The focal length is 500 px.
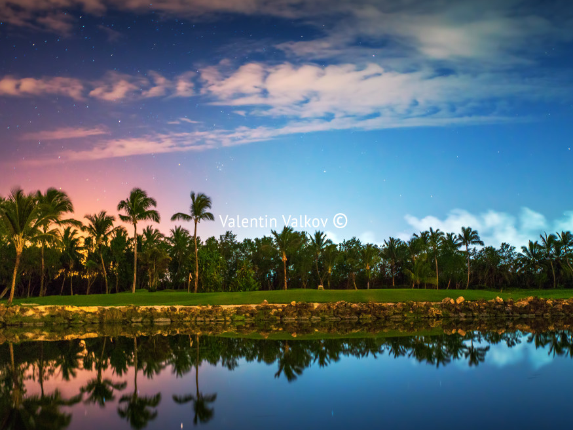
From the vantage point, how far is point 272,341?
14418mm

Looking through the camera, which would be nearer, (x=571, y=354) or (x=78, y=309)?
(x=571, y=354)

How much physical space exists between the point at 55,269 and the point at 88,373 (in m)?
54.7

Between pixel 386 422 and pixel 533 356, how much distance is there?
6.51 metres

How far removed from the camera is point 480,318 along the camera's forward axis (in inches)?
897

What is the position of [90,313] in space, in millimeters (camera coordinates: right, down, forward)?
(-8881, 4480, 22346)

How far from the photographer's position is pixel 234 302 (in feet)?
90.4

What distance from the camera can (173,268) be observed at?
219 ft

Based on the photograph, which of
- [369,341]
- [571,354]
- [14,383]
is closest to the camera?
[14,383]

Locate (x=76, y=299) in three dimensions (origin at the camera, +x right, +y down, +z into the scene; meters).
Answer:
(-13.34, 5.41, 31.37)

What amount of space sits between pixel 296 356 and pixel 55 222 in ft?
103

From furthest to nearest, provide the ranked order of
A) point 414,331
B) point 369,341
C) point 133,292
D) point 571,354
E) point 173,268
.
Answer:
1. point 173,268
2. point 133,292
3. point 414,331
4. point 369,341
5. point 571,354

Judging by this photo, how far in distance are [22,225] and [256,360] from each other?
72.7 feet

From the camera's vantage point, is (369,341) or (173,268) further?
(173,268)

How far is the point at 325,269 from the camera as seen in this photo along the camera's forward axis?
2809 inches

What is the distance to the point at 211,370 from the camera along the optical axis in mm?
9632

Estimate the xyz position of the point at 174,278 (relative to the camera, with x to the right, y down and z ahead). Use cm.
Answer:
(-1534, 868, 6759)

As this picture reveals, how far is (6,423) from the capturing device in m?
6.14

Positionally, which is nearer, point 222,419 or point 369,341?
point 222,419

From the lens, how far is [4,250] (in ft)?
148

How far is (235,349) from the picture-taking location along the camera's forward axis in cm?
1288

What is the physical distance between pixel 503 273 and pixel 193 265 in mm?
49902

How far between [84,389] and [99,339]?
8.14 metres
